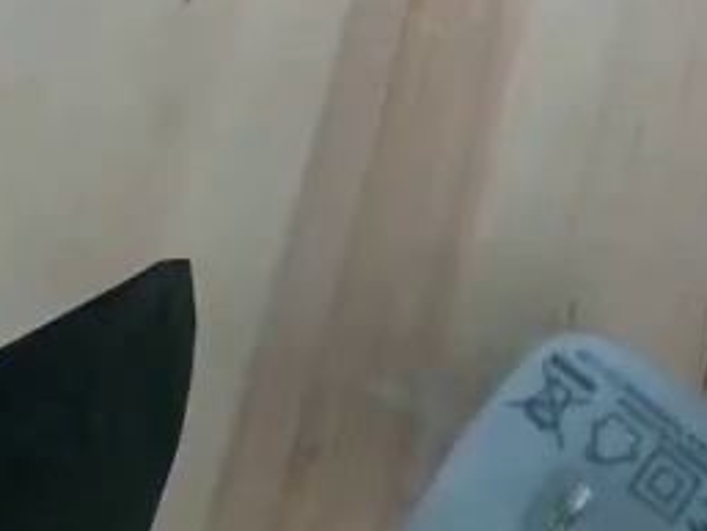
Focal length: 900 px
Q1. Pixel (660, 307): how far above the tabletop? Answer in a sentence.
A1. It's 0.0 cm up.

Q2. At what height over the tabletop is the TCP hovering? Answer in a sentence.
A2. The drop is 2.2 cm.

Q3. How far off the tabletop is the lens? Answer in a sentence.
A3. It's 13.3 cm up.

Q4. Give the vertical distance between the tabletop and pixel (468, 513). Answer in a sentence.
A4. It's 4.0 cm up.

